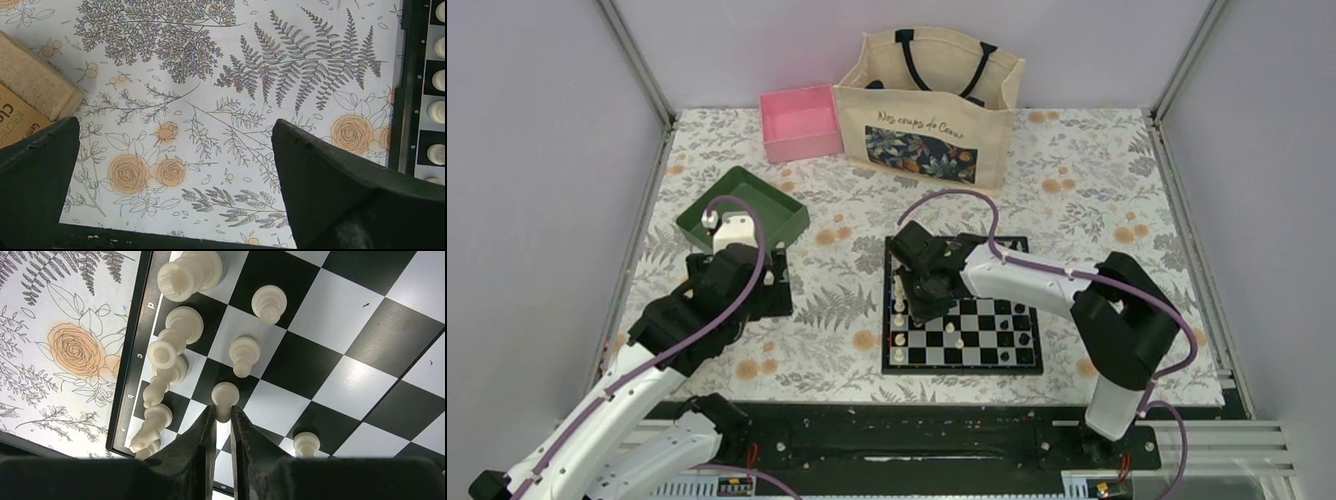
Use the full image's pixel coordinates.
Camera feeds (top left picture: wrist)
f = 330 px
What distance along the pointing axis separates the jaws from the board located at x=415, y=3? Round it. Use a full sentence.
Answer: The forward offset of the board located at x=415, y=3 from the gripper's fingertips along the approach axis is 17 cm.
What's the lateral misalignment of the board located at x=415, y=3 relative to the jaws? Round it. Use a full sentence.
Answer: The lateral move that lines the hand up with the board located at x=415, y=3 is 22 cm right.
